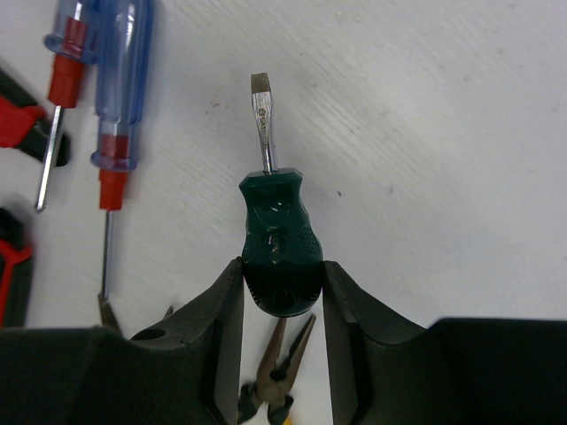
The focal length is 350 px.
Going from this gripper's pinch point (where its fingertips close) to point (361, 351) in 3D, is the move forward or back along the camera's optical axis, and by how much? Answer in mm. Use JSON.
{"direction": "back", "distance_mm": 80}

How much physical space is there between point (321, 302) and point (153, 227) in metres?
0.107

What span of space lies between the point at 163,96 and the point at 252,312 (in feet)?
0.430

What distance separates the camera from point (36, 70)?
162mm

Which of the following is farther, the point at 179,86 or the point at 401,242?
the point at 401,242

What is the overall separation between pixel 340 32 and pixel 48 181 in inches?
6.30

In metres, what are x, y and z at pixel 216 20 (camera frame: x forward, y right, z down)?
(0.159, -0.033, -0.089)

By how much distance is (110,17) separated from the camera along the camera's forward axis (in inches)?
5.68

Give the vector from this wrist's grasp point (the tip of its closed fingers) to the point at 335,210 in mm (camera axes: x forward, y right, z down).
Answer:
(44, 28, -26)

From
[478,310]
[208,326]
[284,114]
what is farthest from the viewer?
[478,310]

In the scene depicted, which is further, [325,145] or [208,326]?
[325,145]

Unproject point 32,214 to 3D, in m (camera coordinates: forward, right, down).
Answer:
(0.185, -0.137, 0.000)

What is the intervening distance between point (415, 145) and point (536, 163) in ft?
0.230

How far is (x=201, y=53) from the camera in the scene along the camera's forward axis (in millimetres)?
163

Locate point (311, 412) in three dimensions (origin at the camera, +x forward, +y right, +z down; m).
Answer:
(0.242, 0.016, 0.138)

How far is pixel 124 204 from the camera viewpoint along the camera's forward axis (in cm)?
18.5

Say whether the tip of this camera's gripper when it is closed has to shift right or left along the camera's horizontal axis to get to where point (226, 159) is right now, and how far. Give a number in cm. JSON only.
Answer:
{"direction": "left", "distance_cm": 3.0}

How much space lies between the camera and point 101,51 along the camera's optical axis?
0.150m

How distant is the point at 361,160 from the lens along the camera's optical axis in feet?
0.604

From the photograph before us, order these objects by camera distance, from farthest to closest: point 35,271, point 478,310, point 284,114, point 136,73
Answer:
point 478,310, point 35,271, point 284,114, point 136,73

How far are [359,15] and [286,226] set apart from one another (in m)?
0.106

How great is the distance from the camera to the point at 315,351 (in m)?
0.224

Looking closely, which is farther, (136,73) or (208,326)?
(136,73)

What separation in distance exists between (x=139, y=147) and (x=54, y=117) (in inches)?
1.54

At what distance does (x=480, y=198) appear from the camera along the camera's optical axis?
0.195 metres

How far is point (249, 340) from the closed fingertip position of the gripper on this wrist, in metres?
0.092

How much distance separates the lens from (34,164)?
0.577 feet
